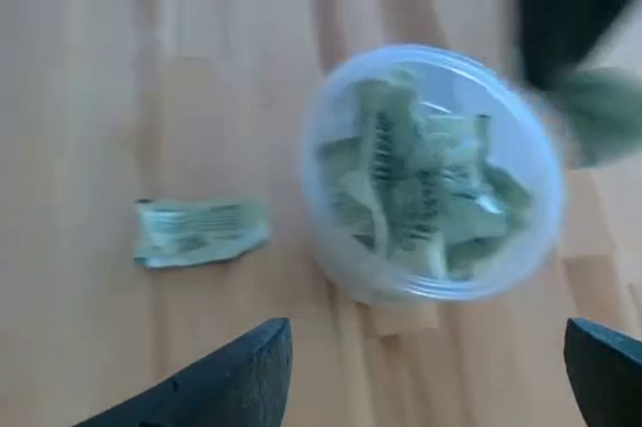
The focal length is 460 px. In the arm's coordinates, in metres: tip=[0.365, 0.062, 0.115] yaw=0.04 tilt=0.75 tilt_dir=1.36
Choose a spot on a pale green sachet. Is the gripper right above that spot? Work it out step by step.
Pale green sachet: at (205, 231)
Spot straight below the gripper: (353, 385)
Error right in the image ≈ -0.077 m
Error up in the image ≈ 0.070 m
Image right, in the arm's axes = (cos(yaw), sin(yaw)) = (cos(0.04), sin(0.04)) = (0.999, 0.040)
Image up, in the arm's axes = (-sin(yaw), cos(yaw)) = (-0.040, 0.999)
Move = error right × image right + error up × image up = -0.077 × (0.999, 0.040) + 0.070 × (-0.040, 0.999) = (-0.080, 0.067) m
New position = tip + move = (0.365, 0.062) + (-0.080, 0.067) = (0.285, 0.129) m
Length of the move = √((-0.080)² + 0.067²) = 0.104 m
Lined up (within 0.02 m)? 0.104 ≥ 0.02, so no
